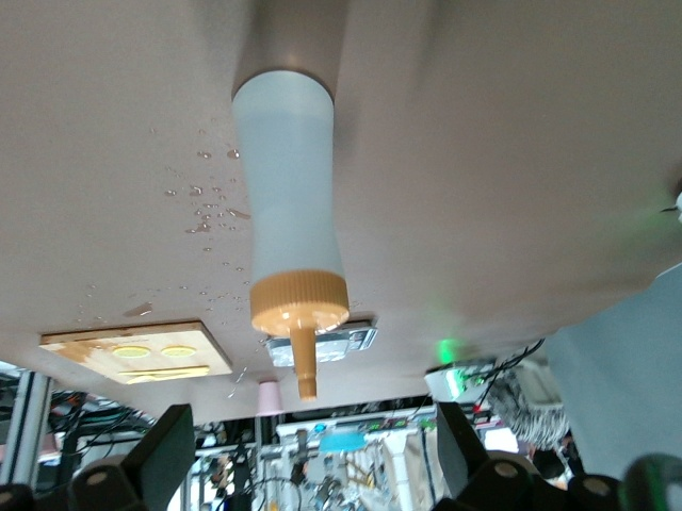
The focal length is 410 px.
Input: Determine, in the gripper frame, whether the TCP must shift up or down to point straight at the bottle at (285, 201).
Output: Move up.
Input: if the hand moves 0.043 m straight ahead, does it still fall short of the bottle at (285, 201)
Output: yes
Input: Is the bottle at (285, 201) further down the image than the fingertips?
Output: No.
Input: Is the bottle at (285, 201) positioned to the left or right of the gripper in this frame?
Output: Left, I think.
